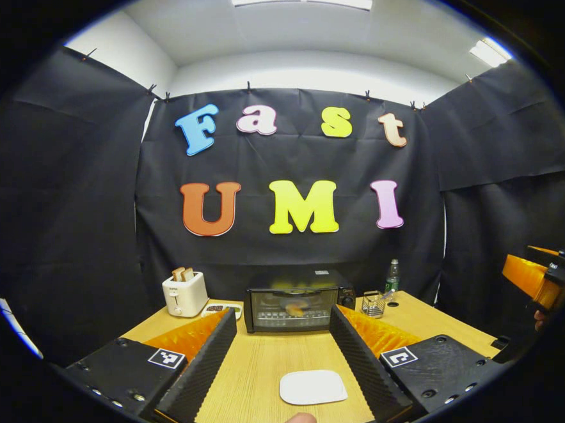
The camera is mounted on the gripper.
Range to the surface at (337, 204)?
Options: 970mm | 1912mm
970mm
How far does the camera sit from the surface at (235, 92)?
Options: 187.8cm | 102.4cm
102.4cm
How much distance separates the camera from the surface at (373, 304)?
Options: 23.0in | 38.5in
23.0in
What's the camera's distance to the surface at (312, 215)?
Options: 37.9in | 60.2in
37.9in
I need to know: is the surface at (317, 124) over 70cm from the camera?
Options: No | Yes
Yes
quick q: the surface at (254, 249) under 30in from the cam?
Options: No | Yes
No
